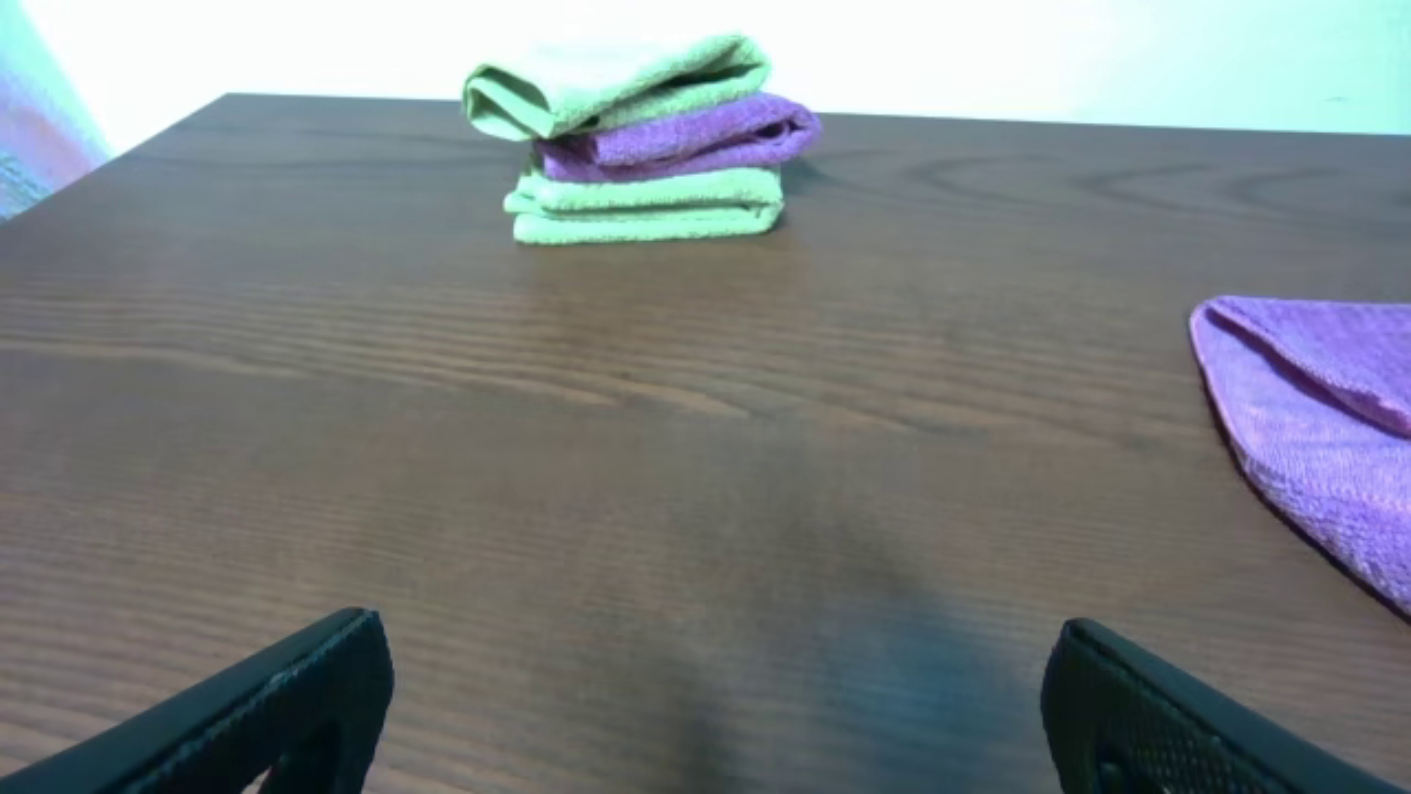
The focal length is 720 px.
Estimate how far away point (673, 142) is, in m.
0.395
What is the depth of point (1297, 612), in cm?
24.5
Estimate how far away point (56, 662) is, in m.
0.243
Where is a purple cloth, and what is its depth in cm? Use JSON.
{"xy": [761, 129], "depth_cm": 41.3}
